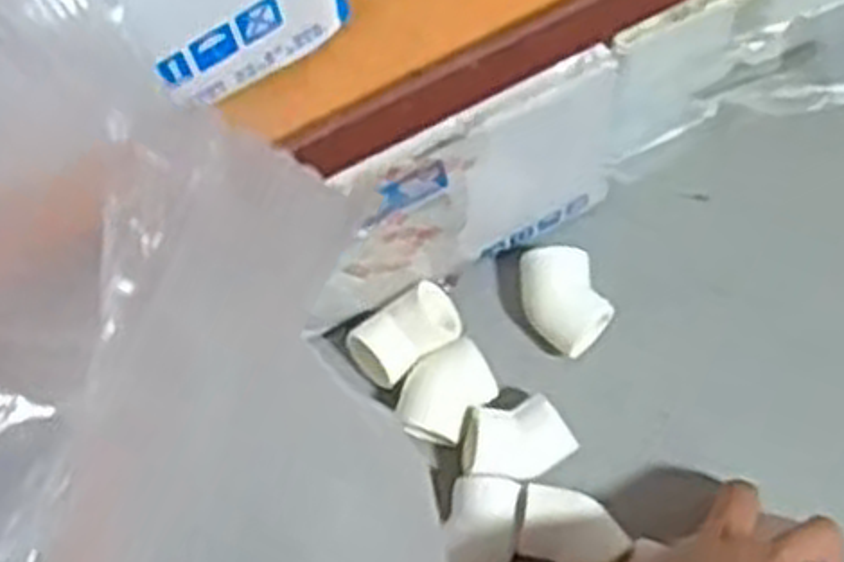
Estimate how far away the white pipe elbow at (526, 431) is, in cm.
64.2
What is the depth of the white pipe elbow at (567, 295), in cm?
66.8
